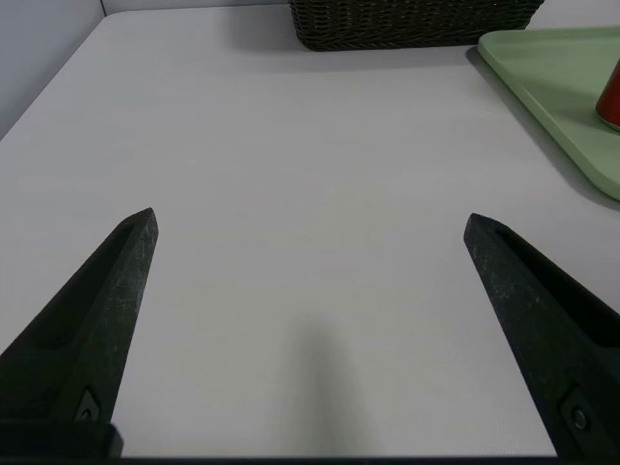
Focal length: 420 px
Looking at the point at x=264, y=384 and the point at x=59, y=247, what sits nearer the lens is the point at x=264, y=384.
Measured in 3D, the distance from the point at x=467, y=396 to the point at x=59, y=247 is 23 cm.
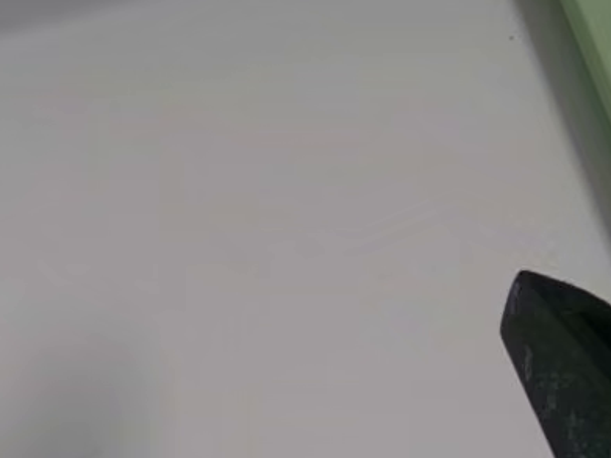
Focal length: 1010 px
Measured in 3D, the distance from the point at x=47, y=322 to the point at x=216, y=304 is 4 cm.
